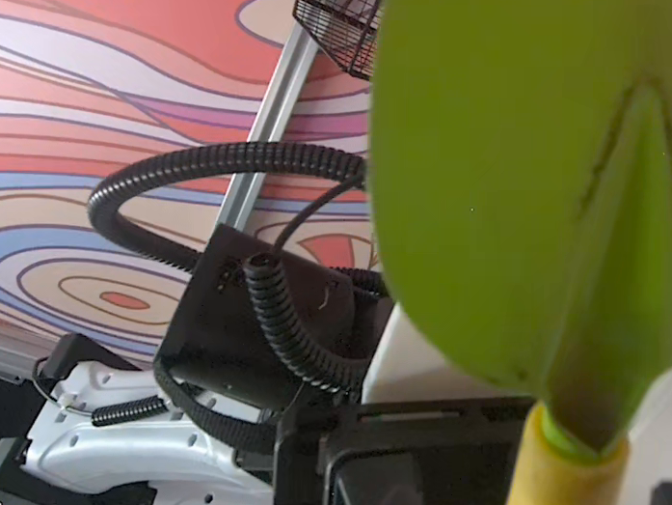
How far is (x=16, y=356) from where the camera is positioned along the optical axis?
845mm

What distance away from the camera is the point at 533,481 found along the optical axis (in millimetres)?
98

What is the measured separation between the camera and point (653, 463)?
403 millimetres

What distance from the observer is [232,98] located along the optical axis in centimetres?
70.1

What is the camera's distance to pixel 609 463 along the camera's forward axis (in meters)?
0.094

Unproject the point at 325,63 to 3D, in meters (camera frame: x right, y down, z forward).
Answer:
(-0.009, -0.178, 0.667)

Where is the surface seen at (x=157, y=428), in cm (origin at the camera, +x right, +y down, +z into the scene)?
(-8.7, 8.4, 40.7)

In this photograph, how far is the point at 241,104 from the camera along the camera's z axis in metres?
0.702

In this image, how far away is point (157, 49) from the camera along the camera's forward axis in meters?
0.688

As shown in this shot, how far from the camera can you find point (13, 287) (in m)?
0.829

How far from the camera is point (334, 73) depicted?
671 mm

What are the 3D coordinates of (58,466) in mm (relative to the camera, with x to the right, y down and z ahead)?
(-144, 107, 446)

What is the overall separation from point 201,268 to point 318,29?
42.0 cm
